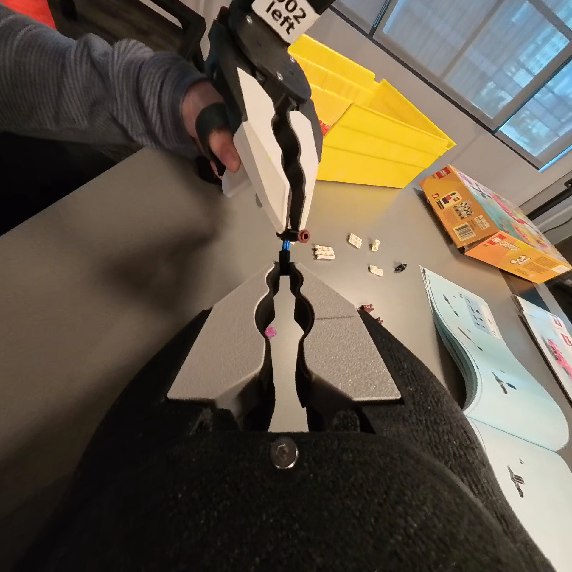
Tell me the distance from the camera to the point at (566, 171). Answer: 2516 mm
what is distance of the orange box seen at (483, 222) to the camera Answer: 398 mm
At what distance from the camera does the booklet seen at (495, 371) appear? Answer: 234 mm
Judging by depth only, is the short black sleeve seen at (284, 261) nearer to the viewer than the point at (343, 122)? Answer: yes
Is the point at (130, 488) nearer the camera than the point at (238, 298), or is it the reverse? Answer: the point at (130, 488)
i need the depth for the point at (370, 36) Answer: 2092 mm
